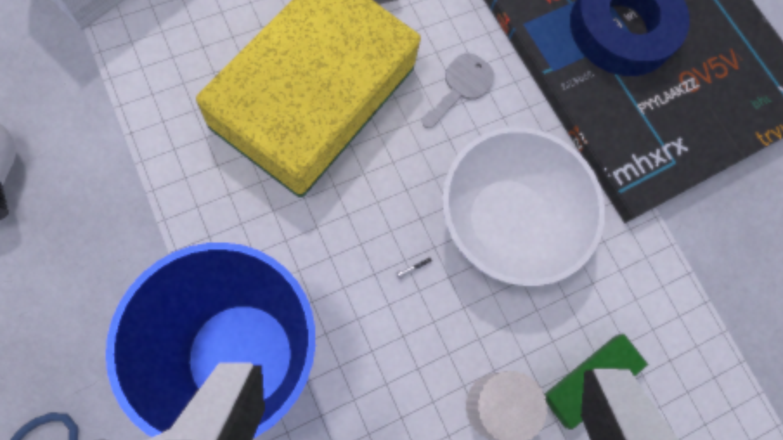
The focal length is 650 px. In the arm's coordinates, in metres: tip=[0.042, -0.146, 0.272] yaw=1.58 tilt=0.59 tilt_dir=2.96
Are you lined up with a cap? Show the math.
Cap: pixel (506, 407)
Spot straight below the gripper: (373, 396)
Gap right in the image ≈ 0.062 m
Gap up in the image ≈ -0.004 m
Image right, in the arm's axes = (cos(yaw), sin(yaw)) = (cos(1.58), sin(1.58)) = (-0.009, 1.000)
Image up, in the arm's axes = (-sin(yaw), cos(yaw)) = (-1.000, -0.009)
Move = gap right × image right + gap up × image up = 0.062 × (-0.009, 1.000) + (-0.004) × (-1.000, -0.009) = (0.003, 0.062) m
Target = tip + move = (0.042, -0.146) + (0.003, 0.062) = (0.045, -0.084) m
Distance to move = √(0.003² + 0.062²) = 0.062 m
Lined up (within 0.02 m)? 0.062 ≥ 0.02, so no
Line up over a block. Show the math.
Block: pixel (570, 385)
Spot straight below the gripper: (373, 396)
Gap right in the image ≈ 0.101 m
Gap up in the image ≈ 0.008 m
Image right, in the arm's axes = (cos(yaw), sin(yaw)) = (cos(1.58), sin(1.58)) = (-0.009, 1.000)
Image up, in the arm's axes = (-sin(yaw), cos(yaw)) = (-1.000, -0.009)
Move = gap right × image right + gap up × image up = 0.101 × (-0.009, 1.000) + 0.008 × (-1.000, -0.009) = (-0.009, 0.101) m
Target = tip + move = (0.042, -0.146) + (-0.009, 0.101) = (0.033, -0.045) m
Distance to move = √((-0.009)² + 0.101²) = 0.101 m
Lined up already (within 0.02 m)? 0.101 ≥ 0.02, so no
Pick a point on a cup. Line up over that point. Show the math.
Cup: pixel (205, 330)
Spot straight below the gripper: (373, 396)
Gap right in the image ≈ -0.089 m
Gap up in the image ≈ 0.031 m
Image right, in the arm's axes = (cos(yaw), sin(yaw)) = (cos(1.58), sin(1.58)) = (-0.009, 1.000)
Image up, in the arm's axes = (-sin(yaw), cos(yaw)) = (-1.000, -0.009)
Move = gap right × image right + gap up × image up = -0.089 × (-0.009, 1.000) + 0.031 × (-1.000, -0.009) = (-0.030, -0.089) m
Target = tip + move = (0.042, -0.146) + (-0.030, -0.089) = (0.012, -0.235) m
Distance to move = √((-0.030)² + (-0.089)²) = 0.094 m
Lined up already (within 0.02 m)? 0.094 ≥ 0.02, so no
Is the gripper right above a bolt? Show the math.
Bolt: pixel (413, 267)
Spot straight below the gripper: (373, 396)
Gap right in the image ≈ 0.019 m
Gap up in the image ≈ 0.068 m
Image right, in the arm's axes = (cos(yaw), sin(yaw)) = (cos(1.58), sin(1.58)) = (-0.009, 1.000)
Image up, in the arm's axes = (-sin(yaw), cos(yaw)) = (-1.000, -0.009)
Move = gap right × image right + gap up × image up = 0.019 × (-0.009, 1.000) + 0.068 × (-1.000, -0.009) = (-0.068, 0.018) m
Target = tip + move = (0.042, -0.146) + (-0.068, 0.018) = (-0.026, -0.128) m
Distance to move = √((-0.068)² + 0.018²) = 0.070 m
Lined up (within 0.02 m)? 0.070 ≥ 0.02, so no
